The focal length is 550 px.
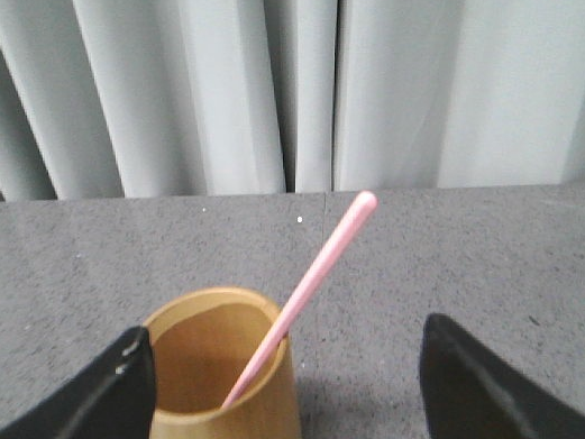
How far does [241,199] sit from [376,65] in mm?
203

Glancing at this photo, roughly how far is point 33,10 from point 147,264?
27.3cm

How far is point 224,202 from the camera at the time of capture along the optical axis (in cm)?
61.3

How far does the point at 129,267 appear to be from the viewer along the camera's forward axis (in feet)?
1.745

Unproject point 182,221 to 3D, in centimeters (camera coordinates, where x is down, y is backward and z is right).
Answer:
(0.2, -58.9, -11.8)

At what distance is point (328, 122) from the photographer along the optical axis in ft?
1.879

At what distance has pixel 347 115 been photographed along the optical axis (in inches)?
22.16

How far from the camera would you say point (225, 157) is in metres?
0.614

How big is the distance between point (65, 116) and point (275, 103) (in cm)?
23.2

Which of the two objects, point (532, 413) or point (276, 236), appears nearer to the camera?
point (532, 413)

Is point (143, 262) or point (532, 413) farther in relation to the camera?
point (143, 262)

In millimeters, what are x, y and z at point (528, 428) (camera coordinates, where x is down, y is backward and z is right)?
(27, -73, 30)

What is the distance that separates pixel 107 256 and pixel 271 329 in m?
0.311

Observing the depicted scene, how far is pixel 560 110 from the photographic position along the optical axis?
54.2cm

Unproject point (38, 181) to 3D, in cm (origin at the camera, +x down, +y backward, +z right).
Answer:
(-4.6, -65.9, -30.3)

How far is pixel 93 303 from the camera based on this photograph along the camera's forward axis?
49.4cm

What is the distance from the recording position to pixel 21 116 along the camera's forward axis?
0.622 metres

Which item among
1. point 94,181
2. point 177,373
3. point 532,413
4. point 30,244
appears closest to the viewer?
point 532,413

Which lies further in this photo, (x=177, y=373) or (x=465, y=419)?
(x=177, y=373)

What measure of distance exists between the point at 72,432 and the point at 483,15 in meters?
0.546

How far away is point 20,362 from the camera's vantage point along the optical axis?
44.5 cm

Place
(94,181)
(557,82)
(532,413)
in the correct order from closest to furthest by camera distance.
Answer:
1. (532,413)
2. (557,82)
3. (94,181)

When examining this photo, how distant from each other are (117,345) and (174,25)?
1.679 feet
